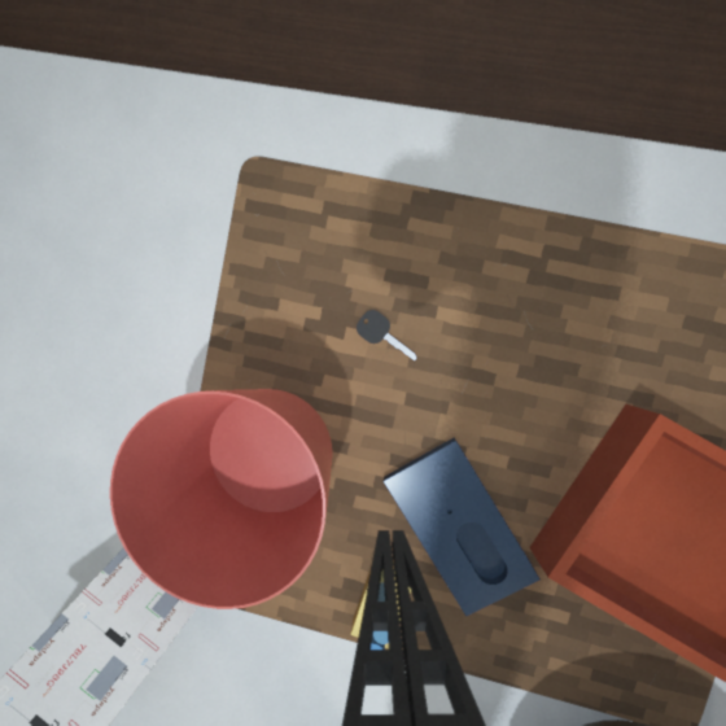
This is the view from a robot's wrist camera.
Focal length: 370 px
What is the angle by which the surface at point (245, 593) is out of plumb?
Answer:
About 6 degrees.
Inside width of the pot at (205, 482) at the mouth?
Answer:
About 130 millimeters.
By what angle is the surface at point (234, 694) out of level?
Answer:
About 0 degrees.
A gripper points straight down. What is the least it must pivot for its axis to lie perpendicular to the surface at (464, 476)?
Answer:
About 0 degrees.
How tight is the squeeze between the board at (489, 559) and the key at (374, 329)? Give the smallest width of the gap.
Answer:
About 70 millimeters.
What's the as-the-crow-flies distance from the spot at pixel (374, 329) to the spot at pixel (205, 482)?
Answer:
About 186 millimeters.
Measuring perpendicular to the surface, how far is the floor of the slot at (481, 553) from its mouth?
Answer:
About 8 millimeters.
